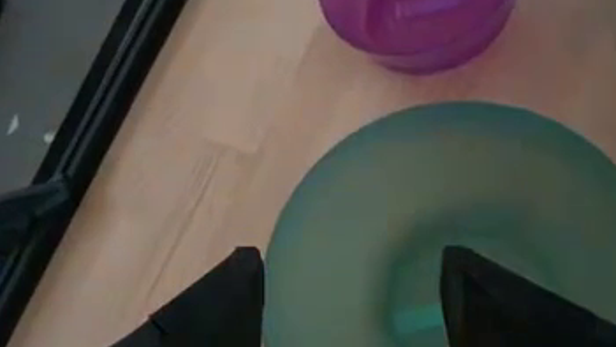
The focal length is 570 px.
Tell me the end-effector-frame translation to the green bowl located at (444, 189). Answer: 5.5 cm to the right, 4.3 cm down, 15.8 cm forward.
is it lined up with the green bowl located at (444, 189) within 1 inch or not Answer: No.
